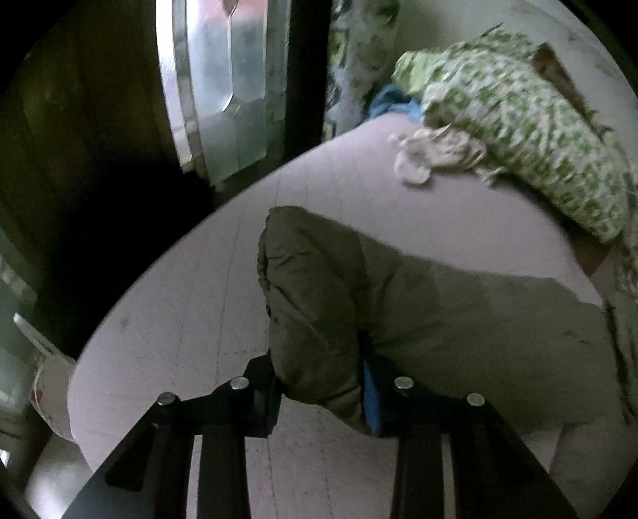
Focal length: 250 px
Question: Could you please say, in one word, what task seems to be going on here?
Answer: Folding

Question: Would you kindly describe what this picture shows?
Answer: A two-jawed black gripper holds a grey-green piece of fabric over a bed with a pale cover, with a patterned pillow and a crumpled white cloth farther back.

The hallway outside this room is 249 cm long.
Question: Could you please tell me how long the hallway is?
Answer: The hallway is 249 cm long.

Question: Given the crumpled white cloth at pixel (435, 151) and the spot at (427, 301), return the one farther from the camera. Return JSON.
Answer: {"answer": "crumpled white cloth at pixel (435, 151)"}

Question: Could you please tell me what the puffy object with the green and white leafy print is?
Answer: A pillow

